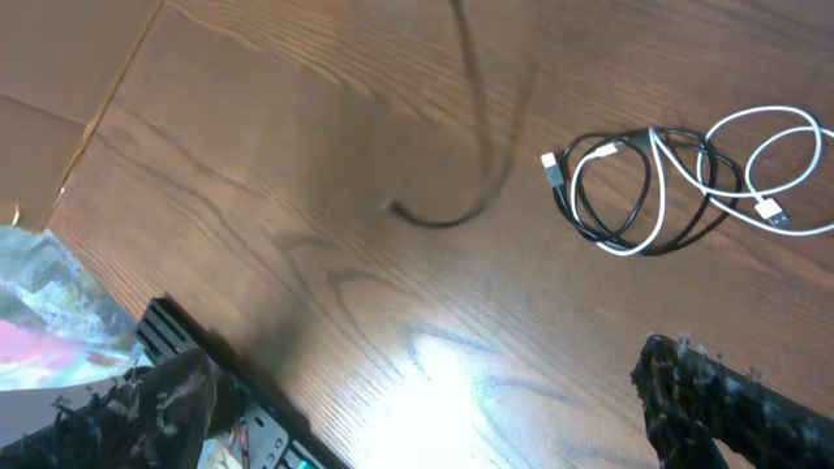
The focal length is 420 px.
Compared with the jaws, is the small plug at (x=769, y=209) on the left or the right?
right

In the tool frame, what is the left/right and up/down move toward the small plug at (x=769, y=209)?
right 301 mm / down 59 mm

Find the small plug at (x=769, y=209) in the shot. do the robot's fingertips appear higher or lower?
lower

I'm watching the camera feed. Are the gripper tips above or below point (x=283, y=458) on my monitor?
above

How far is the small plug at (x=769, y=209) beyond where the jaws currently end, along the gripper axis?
~263 mm

